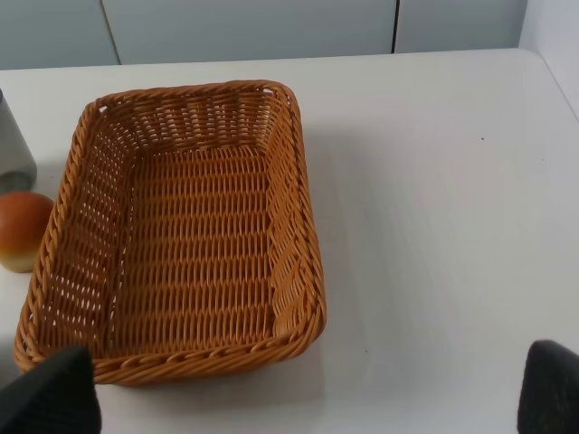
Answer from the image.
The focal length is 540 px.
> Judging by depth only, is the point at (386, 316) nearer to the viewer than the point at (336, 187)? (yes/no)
Yes.
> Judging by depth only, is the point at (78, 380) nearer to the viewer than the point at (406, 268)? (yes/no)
Yes.
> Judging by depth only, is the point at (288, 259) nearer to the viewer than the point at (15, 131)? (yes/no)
Yes.
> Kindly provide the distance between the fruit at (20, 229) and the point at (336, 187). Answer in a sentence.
The 3D distance between the fruit at (20, 229) and the point at (336, 187) comes to 28 centimetres.
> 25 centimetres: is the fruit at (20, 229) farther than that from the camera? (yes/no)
Yes.
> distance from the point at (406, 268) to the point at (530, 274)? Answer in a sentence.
A string stretched from the point at (406, 268) to the point at (530, 274) would measure 10 centimetres.
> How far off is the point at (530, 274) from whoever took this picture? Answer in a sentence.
Measured from the camera, the point at (530, 274) is 45 centimetres away.
